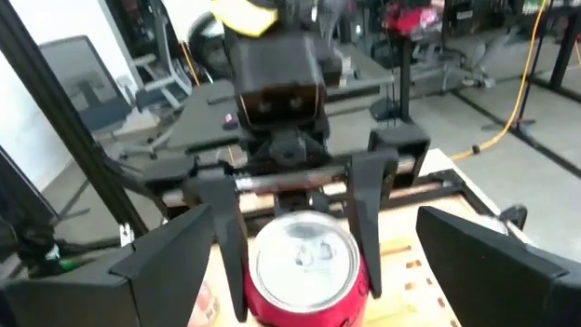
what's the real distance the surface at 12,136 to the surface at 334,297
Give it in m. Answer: Approximately 3.25 m.
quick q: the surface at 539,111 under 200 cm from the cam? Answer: nope
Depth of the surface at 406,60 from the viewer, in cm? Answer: About 248 cm.
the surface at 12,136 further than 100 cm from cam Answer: yep
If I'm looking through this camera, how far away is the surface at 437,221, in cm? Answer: The surface at 437,221 sits about 9 cm away.
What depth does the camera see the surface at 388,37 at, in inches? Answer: 102 in or so.
